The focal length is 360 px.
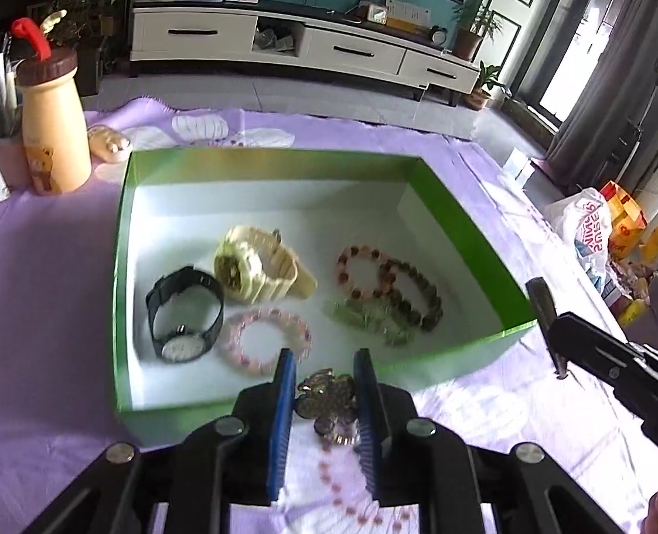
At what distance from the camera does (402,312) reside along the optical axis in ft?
0.978

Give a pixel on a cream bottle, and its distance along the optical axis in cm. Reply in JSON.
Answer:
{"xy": [54, 130], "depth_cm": 24.0}

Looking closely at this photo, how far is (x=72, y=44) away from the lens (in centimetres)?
110.3

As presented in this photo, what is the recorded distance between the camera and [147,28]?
1230 millimetres

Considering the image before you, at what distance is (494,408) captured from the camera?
25.9 centimetres

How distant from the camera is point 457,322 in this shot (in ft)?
1.005

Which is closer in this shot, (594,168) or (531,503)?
(531,503)

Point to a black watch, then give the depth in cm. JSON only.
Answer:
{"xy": [183, 315], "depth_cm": 24.4}

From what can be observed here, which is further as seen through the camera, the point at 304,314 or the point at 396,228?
the point at 396,228

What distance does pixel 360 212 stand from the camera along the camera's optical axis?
0.373 metres

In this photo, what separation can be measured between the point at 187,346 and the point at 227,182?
15.0 centimetres

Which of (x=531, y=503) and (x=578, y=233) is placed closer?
(x=531, y=503)

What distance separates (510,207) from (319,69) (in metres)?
1.567

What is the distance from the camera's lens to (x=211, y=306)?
0.843 ft

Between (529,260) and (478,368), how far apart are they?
0.218 meters

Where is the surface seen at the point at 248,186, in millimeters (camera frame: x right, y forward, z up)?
(-71, 309, 71)

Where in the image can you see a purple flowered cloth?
[1,365]

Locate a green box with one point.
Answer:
(121, 271)

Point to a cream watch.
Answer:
[259, 265]

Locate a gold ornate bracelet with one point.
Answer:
[329, 403]

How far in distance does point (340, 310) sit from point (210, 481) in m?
0.227

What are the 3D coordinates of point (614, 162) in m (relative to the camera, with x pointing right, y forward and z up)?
(1.631, 1.512, 0.594)

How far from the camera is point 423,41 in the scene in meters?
1.760
